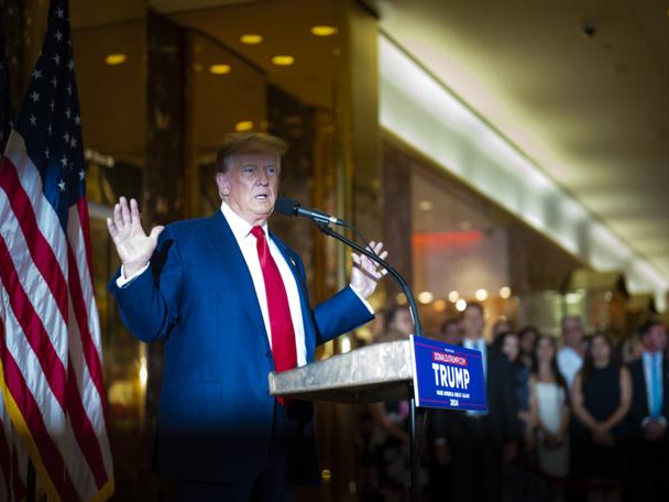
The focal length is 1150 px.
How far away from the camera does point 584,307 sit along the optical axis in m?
16.5

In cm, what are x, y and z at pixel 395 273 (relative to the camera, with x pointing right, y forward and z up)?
(16, 304, -6)

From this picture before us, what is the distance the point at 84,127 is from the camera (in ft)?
21.5

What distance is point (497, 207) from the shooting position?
12873 millimetres

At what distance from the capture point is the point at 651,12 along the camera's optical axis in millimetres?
8286

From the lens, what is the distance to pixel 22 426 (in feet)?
13.0

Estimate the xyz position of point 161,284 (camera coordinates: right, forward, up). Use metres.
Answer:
(-0.47, 3.13, -0.09)

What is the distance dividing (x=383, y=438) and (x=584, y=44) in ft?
11.7

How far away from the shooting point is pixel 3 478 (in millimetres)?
4107

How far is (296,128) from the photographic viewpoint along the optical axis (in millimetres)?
7867

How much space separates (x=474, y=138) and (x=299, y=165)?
439 cm

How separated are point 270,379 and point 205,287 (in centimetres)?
36

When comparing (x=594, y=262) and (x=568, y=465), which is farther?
(x=594, y=262)

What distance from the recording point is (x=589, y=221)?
17.8 m

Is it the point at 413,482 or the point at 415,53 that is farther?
the point at 415,53

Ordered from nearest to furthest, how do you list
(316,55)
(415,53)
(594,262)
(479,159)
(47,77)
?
(47,77) < (316,55) < (415,53) < (479,159) < (594,262)

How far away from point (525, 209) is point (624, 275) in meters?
5.30

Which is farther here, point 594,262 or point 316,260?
point 594,262

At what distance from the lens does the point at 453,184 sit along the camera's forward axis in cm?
1117

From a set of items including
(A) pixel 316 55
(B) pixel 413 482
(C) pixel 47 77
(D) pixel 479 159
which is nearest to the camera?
(B) pixel 413 482

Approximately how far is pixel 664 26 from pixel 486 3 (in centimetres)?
145

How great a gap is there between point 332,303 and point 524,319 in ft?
35.9

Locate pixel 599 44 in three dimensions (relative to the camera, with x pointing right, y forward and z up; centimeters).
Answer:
(212, 913, 165)
